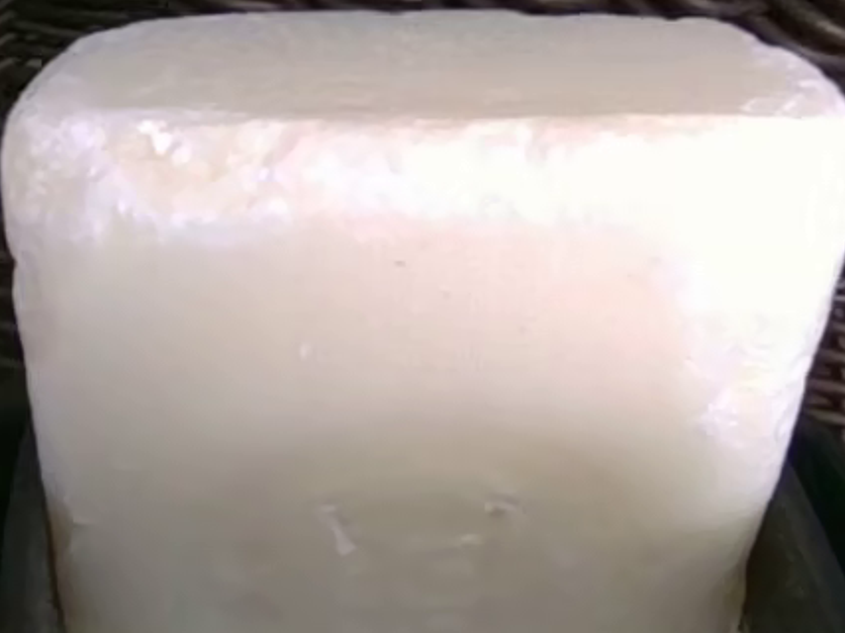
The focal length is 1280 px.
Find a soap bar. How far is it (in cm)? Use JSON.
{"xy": [430, 246], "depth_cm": 9.5}
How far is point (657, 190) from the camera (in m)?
0.093
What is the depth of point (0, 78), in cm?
20.3
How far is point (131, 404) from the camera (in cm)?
10.2
